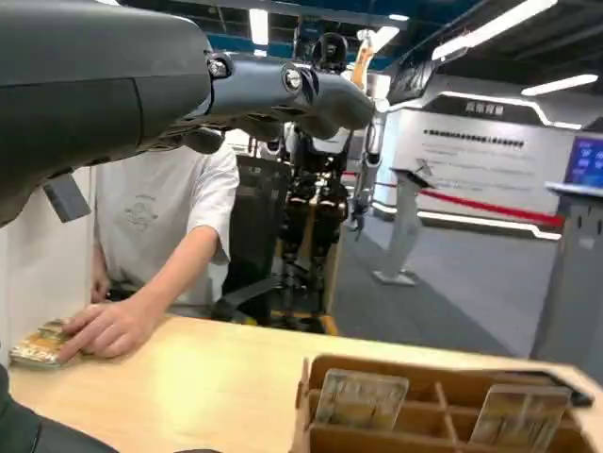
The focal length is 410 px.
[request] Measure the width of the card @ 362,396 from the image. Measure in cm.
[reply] Something like 5.1 centimetres.
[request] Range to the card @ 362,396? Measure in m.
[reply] I'd estimate 0.258 metres.
